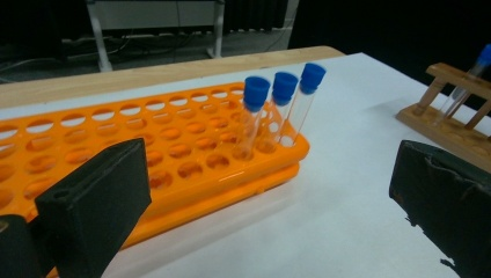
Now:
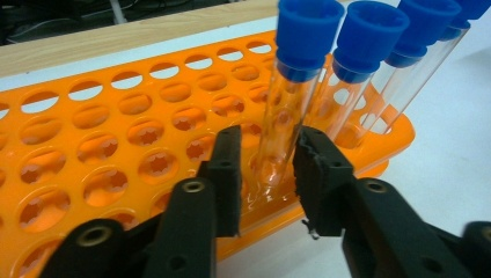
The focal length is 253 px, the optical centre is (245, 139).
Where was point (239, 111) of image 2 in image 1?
[202, 132]
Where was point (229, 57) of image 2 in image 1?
[199, 99]
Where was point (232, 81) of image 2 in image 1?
[199, 113]
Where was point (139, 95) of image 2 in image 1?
[138, 119]
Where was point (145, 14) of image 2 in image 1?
[128, 59]
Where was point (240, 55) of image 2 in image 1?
[206, 97]
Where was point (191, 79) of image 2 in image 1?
[173, 111]
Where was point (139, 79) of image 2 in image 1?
[138, 109]
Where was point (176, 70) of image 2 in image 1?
[163, 105]
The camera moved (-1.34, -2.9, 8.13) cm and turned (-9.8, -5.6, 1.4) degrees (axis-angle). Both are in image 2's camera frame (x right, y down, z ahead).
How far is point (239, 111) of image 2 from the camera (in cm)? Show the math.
Match in image 1: (202, 132)
Lens distortion: small
Without the rotation = (202, 132) rotated by (9.8, 5.6, -1.4) degrees = (226, 89)
Shift in y = 89 - 111 = -22 px
Pixels from centre = 89 - 139 = -50 px
Depth = (focal length * move down - pixels from centre * move ahead) / shift = (253 * (-2.9) - (-50) * 8.13) / (-22) = (-733.7 - (-406.5)) / (-22) = -327.2 / (-22) = 14.9 cm
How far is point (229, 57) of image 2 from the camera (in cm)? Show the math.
Match in image 1: (199, 99)
Lens distortion: small
Without the rotation = (199, 99) rotated by (9.8, 5.6, -1.4) degrees = (221, 55)
Shift in x = 221 - 229 = -8 px, too small to triangulate
Depth ~ 17.6 cm
